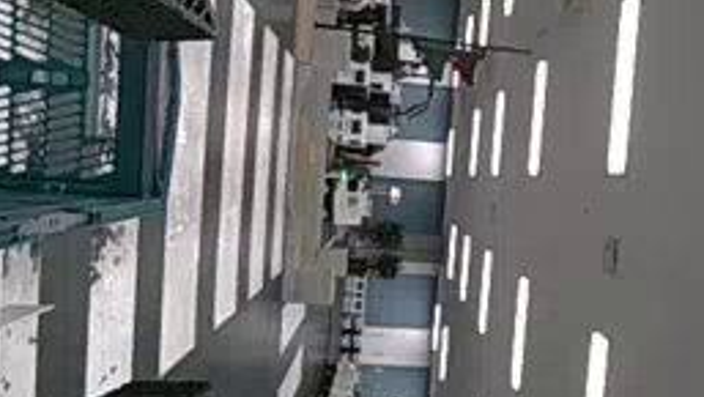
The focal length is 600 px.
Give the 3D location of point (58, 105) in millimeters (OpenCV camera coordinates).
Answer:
(-228, -73, 507)

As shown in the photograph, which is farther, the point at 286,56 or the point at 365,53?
the point at 365,53

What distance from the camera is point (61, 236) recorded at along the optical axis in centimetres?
215.3

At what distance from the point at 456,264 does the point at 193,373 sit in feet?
29.856

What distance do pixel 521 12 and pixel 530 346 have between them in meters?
4.403

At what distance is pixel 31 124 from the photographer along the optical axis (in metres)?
0.505

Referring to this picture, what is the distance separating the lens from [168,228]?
3154 mm

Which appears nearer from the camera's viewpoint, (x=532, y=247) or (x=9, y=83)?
(x=9, y=83)

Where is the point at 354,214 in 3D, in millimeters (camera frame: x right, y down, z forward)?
(80, 266, 9619)

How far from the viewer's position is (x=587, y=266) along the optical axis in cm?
447.6

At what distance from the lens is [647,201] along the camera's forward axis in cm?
348.1

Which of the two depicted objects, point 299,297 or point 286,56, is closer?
point 286,56

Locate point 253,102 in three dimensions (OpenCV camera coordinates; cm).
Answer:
(-73.5, -73.7, 474.8)

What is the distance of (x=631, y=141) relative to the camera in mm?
3817

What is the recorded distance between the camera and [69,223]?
1.237 ft

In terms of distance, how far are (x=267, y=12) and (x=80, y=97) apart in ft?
15.361

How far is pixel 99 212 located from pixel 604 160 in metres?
4.430

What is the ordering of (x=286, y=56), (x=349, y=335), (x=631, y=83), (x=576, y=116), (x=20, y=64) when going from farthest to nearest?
(x=349, y=335)
(x=286, y=56)
(x=576, y=116)
(x=631, y=83)
(x=20, y=64)

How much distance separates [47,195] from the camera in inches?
18.82

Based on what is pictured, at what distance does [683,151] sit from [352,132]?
6666 millimetres

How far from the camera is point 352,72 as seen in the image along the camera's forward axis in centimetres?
920.4

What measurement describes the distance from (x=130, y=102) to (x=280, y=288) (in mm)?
6186

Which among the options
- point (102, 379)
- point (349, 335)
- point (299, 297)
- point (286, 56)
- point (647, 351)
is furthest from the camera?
point (349, 335)
